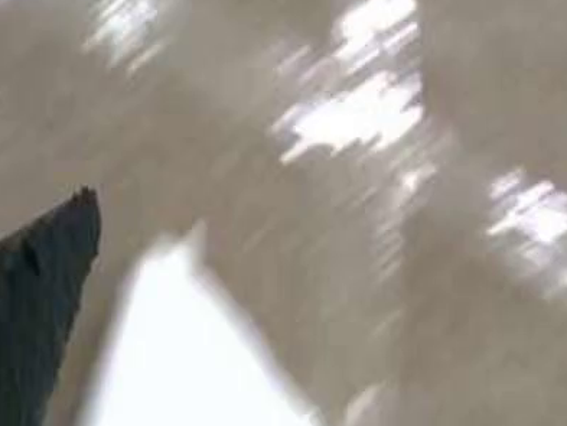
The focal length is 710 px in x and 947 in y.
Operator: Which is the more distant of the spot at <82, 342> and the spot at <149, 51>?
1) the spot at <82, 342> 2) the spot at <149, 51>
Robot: 2
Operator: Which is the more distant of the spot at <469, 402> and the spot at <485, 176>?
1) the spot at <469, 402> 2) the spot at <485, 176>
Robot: 2
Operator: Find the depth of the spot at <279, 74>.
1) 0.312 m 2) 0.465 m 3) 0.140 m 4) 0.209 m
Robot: 1
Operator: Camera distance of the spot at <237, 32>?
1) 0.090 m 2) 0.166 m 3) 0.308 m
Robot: 3
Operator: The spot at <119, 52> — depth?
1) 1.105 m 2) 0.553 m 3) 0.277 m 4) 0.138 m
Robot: 3
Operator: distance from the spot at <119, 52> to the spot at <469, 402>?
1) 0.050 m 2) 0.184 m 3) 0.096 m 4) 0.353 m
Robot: 2
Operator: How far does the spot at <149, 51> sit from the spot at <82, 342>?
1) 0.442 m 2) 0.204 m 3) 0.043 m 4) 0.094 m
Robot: 4
